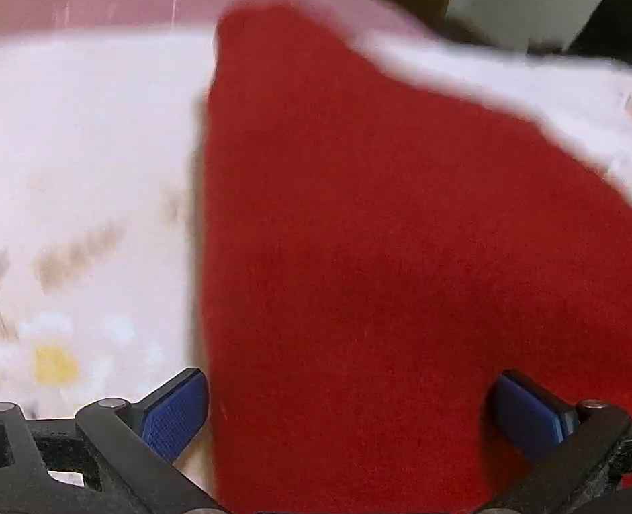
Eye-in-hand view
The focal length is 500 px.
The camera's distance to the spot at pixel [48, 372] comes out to 16.8 centimeters.
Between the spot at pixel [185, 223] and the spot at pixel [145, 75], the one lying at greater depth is the spot at pixel [145, 75].
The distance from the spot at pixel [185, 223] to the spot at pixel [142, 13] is 104.5 centimeters.
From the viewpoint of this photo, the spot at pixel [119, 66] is 36.3 centimeters away.
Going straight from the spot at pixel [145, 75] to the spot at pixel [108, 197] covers 15.7 centimeters.
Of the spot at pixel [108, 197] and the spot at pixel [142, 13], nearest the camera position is the spot at pixel [108, 197].
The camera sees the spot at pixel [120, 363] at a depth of 17.8 centimeters.
